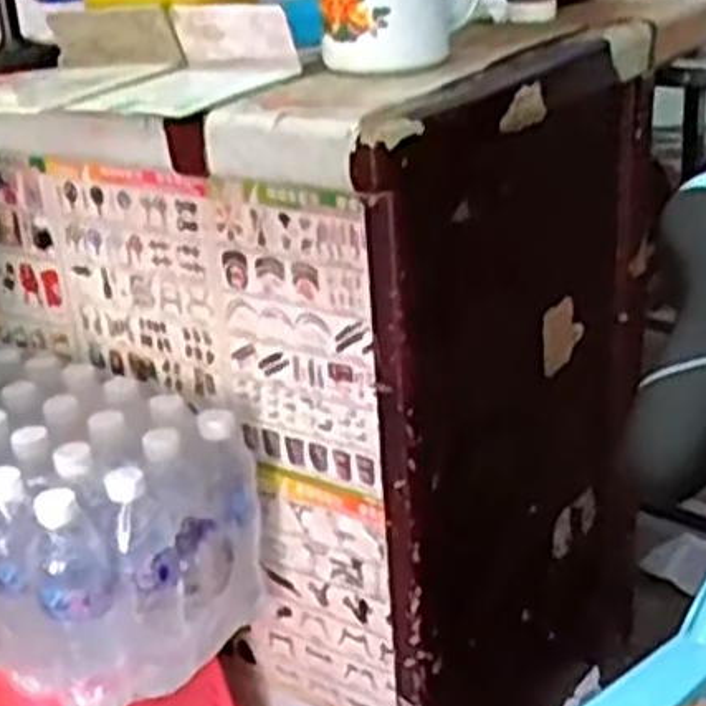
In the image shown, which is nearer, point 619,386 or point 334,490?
point 334,490

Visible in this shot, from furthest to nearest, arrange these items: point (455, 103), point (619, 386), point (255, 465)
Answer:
point (619, 386) → point (255, 465) → point (455, 103)

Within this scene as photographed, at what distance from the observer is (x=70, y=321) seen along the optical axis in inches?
46.62

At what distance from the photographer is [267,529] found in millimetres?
1128

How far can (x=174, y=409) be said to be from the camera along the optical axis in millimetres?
1042

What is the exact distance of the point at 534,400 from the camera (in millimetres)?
1132

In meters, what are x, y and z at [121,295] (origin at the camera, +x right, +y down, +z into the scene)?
(-0.224, -0.056, 1.119)

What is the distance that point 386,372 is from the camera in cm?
87.8

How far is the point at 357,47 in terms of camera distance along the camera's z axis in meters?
0.86

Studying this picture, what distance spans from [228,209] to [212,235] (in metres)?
0.03

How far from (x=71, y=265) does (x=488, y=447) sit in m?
0.45

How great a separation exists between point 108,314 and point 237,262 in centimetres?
19.7

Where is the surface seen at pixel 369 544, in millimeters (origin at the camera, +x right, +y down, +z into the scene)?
(15, 176, 1050)

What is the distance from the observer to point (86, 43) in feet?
3.18

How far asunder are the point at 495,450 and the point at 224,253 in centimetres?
32.2

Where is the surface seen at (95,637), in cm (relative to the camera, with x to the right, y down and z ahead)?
(-21.2, 23.3, 93.4)

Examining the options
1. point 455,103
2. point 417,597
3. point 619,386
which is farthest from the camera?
point 619,386

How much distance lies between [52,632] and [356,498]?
11.32 inches

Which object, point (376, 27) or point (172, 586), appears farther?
point (172, 586)

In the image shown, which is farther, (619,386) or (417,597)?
(619,386)

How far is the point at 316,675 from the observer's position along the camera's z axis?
1.17 m

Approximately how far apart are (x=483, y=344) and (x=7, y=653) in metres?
0.50

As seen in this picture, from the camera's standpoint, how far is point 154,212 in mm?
1045
